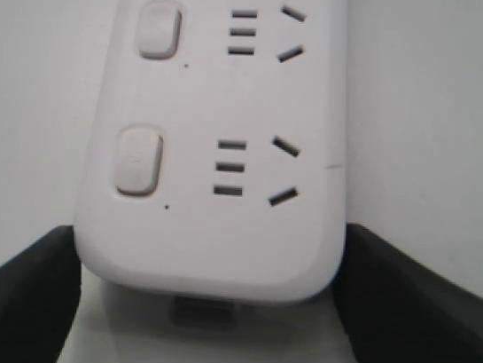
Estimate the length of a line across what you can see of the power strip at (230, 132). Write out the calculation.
Actual size ≈ 6.9 cm
Endpoints: (93, 131), (344, 134)
Size in the image = √((344 - 93)² + (134 - 131)²) = 251 px
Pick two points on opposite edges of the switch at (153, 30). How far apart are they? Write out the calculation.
Actual size ≈ 1.3 cm
Endpoints: (136, 30), (179, 30)
Size in the image = 179 - 136 = 43 px
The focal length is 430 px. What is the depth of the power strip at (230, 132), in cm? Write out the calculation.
Depth = focal length × actual size / size in the image = 430 × 6.9 / 251 = 11.8 cm
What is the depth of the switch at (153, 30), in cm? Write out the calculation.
Depth = focal length × actual size / size in the image = 430 × 1.3 / 43 = 13.0 cm
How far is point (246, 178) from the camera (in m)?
0.113
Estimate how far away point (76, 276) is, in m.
0.116
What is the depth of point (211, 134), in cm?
11.8
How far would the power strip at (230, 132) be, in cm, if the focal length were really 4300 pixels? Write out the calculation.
Depth = focal length × actual size / size in the image = 4300 × 6.9 / 251 = 118.2 cm
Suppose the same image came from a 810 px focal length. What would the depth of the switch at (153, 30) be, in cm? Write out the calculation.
Depth = focal length × actual size / size in the image = 810 × 1.3 / 43 = 24.5 cm
